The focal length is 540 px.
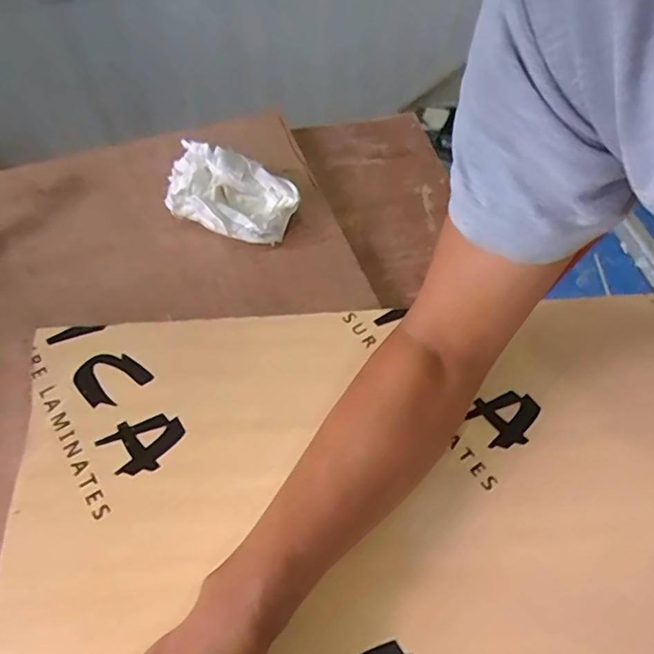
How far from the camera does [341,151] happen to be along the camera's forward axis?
68.2 centimetres

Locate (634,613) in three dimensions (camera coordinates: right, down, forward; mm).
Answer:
(213, 199, 374)

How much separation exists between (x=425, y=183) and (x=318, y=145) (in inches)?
5.67

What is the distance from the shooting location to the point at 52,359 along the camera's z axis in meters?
0.475

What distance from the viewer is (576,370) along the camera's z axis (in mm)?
482

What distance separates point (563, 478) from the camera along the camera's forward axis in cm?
42.7

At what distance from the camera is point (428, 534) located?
402mm

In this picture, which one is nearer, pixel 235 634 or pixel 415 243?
pixel 235 634

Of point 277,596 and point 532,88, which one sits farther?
point 277,596

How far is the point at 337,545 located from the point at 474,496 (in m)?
0.126

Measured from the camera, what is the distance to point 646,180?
0.237 meters

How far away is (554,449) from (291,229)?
33.2 centimetres

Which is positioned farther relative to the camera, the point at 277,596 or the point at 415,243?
the point at 415,243

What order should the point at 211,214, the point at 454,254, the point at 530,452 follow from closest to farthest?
the point at 454,254, the point at 530,452, the point at 211,214

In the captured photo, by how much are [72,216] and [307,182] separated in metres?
0.264

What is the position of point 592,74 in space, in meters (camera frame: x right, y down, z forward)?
(0.107, -0.102, 0.218)

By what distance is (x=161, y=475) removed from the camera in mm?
422

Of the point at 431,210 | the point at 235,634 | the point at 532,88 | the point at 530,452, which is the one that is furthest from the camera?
the point at 431,210

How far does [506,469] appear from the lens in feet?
1.404

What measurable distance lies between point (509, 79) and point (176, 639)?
35.8 centimetres

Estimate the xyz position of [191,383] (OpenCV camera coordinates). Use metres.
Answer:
(-0.116, 0.048, 0.465)

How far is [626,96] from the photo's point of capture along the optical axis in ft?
0.704

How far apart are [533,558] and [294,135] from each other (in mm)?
530
